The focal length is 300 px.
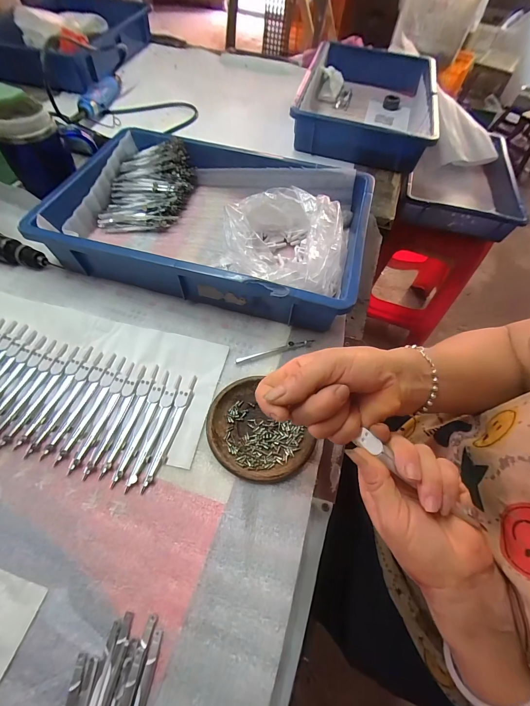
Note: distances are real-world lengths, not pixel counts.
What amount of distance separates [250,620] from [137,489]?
0.152 m

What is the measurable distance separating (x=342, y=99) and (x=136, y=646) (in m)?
1.083

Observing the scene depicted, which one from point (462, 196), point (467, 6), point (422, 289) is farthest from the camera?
point (467, 6)

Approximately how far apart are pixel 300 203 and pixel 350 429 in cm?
34.6

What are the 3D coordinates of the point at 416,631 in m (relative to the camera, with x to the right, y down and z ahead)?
(0.162, 0.297, 0.321)

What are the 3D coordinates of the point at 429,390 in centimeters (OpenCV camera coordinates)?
(14.3, 3.2, 26.1)

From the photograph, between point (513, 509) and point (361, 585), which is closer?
point (513, 509)

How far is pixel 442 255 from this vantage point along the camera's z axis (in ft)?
2.757

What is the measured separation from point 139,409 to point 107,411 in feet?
0.114

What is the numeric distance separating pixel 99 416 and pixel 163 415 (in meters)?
0.069

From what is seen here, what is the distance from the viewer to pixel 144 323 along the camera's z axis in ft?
1.319

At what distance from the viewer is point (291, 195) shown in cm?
44.1

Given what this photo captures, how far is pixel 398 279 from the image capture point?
1383 mm

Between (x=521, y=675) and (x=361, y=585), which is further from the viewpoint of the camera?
(x=361, y=585)

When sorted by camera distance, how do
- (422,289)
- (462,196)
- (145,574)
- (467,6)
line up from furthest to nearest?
(467,6)
(422,289)
(462,196)
(145,574)

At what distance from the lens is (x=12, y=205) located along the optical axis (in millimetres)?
478

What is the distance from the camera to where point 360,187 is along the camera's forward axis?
475 mm

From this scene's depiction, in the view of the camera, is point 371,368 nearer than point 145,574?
Yes

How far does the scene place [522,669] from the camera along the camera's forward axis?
19.8cm

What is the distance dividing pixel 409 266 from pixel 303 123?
2.918ft

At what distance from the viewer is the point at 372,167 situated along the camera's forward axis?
651mm

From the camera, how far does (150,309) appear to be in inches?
16.38

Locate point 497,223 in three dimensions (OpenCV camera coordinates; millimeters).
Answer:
(560, -313, 727)
